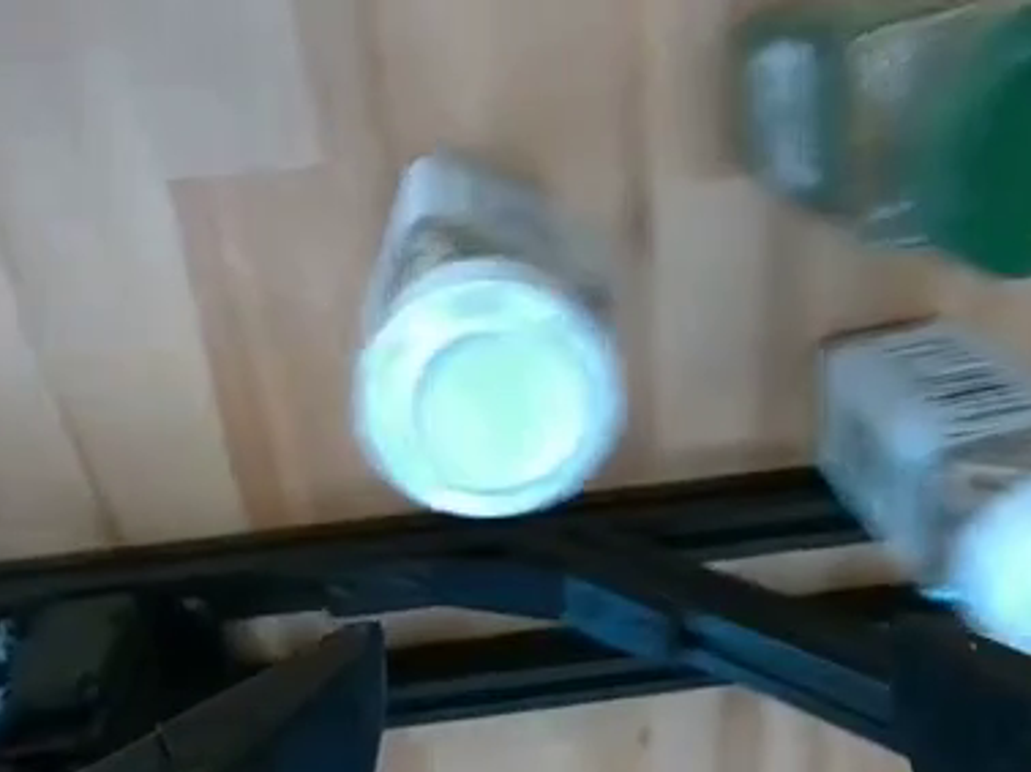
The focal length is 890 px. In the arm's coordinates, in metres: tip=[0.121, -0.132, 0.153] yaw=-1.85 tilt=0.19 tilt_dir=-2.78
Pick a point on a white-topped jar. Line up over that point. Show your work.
White-topped jar: pixel (484, 396)
Spot straight below the gripper: (568, 460)
Gap right in the picture: about -0.015 m
Gap up in the picture: about 0.012 m
Picture right, in the arm's axes = (cos(yaw), sin(yaw)) = (cos(-1.85), sin(-1.85)) = (-0.276, -0.961)
Picture up, in the arm's axes = (-sin(yaw), cos(yaw)) = (0.961, -0.276)
Move = gap right * picture right + gap up * picture up = -0.015 * (-0.276, -0.961) + 0.012 * (0.961, -0.276) = (0.016, 0.011) m
Target = tip + move = (0.121, -0.132) + (0.016, 0.011) = (0.137, -0.121) m
Length of the move = sqrt(0.016^2 + 0.011^2) = 0.019 m
Lined up already (within 0.02 m)? 0.019 < 0.02, so yes
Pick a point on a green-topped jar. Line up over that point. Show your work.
Green-topped jar: pixel (977, 110)
Spot straight below the gripper: (568, 460)
Gap right in the picture: about 0.073 m
Gap up in the picture: about 0.055 m
Picture right, in the arm's axes = (cos(yaw), sin(yaw)) = (cos(-1.85), sin(-1.85)) = (-0.276, -0.961)
Picture up, in the arm's axes = (-sin(yaw), cos(yaw)) = (0.961, -0.276)
Move = gap right * picture right + gap up * picture up = 0.073 * (-0.276, -0.961) + 0.055 * (0.961, -0.276) = (0.033, -0.085) m
Target = tip + move = (0.121, -0.132) + (0.033, -0.085) = (0.154, -0.217) m
Length of the move = sqrt(0.033^2 + (-0.085)^2) = 0.091 m
Lined up already (within 0.02 m)? 0.091 >= 0.02, so no
